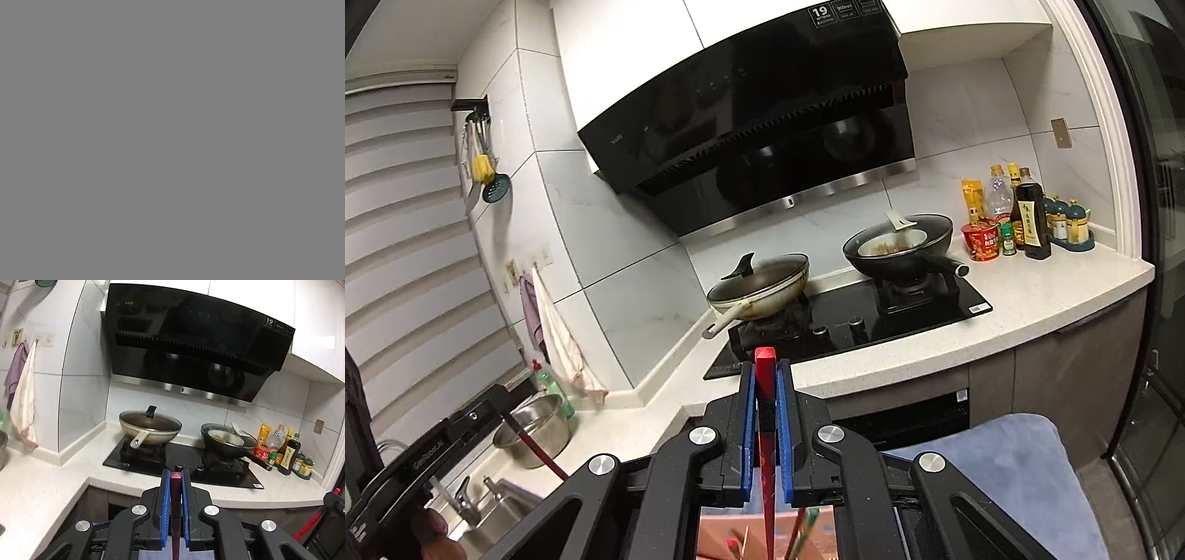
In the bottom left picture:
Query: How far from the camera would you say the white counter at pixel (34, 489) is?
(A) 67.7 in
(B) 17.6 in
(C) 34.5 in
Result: B
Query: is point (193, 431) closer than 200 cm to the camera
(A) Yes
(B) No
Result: A
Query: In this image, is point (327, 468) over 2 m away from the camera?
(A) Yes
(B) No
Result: B
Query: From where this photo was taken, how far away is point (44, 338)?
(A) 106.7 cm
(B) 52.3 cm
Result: B
